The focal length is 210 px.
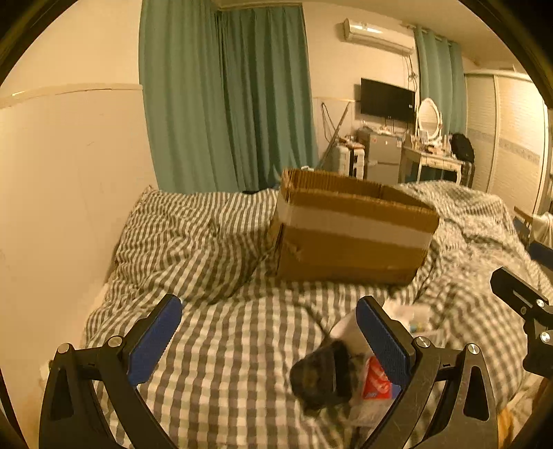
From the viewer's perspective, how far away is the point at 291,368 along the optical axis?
0.673 ft

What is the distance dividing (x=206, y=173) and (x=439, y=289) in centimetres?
155.9

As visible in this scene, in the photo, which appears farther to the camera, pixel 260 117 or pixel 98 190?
pixel 260 117

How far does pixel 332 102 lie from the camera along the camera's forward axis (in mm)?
1925

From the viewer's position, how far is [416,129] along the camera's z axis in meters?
1.817

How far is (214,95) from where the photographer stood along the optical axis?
159.3 cm

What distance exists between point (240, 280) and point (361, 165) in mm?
1932

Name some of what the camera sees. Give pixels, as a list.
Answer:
- wall (69, 193)

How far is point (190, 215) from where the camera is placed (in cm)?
61.0

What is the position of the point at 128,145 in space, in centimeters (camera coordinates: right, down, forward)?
(-50.3, -32.7, 58.9)

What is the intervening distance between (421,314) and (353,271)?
0.132 metres

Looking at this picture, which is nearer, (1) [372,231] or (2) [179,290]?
(1) [372,231]

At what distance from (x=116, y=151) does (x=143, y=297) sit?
20.84 inches

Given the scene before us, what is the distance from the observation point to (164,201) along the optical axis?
0.668 metres

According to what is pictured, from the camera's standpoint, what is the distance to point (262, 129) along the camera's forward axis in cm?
212.3

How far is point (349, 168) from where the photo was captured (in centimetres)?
188.7

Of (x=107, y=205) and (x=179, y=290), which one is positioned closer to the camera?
(x=179, y=290)

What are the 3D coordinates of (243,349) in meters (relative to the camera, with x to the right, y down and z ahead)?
(-0.027, 0.123, 0.210)
